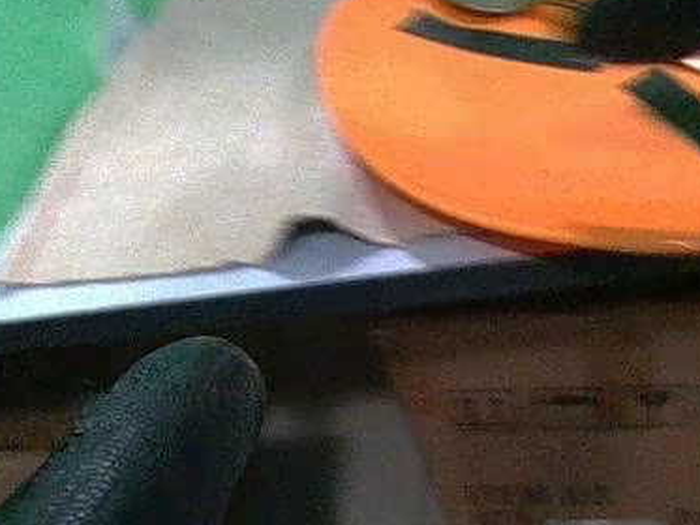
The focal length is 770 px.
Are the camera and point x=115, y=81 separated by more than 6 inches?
yep
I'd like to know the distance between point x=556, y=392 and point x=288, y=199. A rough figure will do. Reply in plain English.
They're about 11 inches apart.
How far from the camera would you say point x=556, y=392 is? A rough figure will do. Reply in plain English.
I'd estimate 19 inches.
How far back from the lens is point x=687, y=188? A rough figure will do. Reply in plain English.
The camera is 9 inches from point x=687, y=188.
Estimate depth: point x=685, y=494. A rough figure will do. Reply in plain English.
That's 22 inches.
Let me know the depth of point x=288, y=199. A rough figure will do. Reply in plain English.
The camera is 11 inches from point x=288, y=199.
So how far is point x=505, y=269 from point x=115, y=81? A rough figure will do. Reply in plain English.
Roughly 9 inches in a straight line.
